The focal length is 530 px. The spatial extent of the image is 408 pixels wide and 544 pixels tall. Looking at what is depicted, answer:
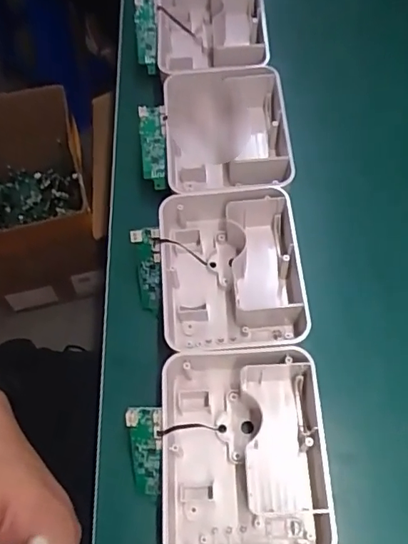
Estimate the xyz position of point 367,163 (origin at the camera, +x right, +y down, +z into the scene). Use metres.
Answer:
(0.265, -0.174, 0.864)

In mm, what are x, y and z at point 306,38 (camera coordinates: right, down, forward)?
(169, -386, 891)

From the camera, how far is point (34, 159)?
1205 millimetres

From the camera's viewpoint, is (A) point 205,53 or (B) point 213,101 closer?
(B) point 213,101

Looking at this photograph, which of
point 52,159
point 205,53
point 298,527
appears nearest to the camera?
point 298,527

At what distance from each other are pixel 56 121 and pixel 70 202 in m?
0.17

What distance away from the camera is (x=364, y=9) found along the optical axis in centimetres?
71.5

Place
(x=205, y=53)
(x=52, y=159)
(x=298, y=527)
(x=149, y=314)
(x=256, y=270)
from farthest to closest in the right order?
(x=52, y=159) → (x=205, y=53) → (x=256, y=270) → (x=149, y=314) → (x=298, y=527)

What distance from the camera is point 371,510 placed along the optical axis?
0.34 meters

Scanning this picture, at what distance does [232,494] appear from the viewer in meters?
0.34

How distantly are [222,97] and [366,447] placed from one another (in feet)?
1.01

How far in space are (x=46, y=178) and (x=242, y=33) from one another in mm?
774

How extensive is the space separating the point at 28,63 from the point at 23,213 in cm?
65.2

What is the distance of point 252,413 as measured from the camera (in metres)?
0.36

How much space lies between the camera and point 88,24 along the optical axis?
51.62 inches

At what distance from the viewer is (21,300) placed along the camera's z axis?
3.656ft

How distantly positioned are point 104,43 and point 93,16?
0.202 feet

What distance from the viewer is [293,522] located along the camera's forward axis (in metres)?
0.33

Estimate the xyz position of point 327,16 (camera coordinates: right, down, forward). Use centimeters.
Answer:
(18.4, -38.1, 80.4)

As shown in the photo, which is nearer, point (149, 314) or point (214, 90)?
point (149, 314)

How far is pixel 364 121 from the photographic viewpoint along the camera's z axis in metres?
0.84

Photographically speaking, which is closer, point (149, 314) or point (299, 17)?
point (149, 314)

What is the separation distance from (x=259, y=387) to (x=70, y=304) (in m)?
0.93
